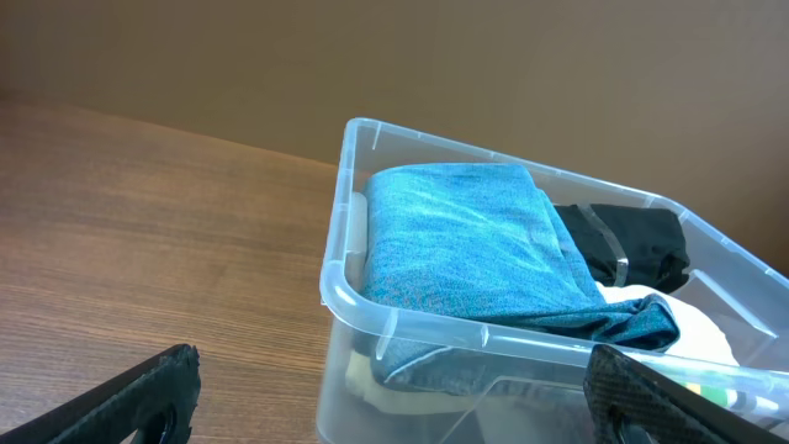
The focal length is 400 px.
Determine if the end effector, advanced 30 cm along its pointing direction, would still be short of the blue garment near x=462, y=247.
Nope.
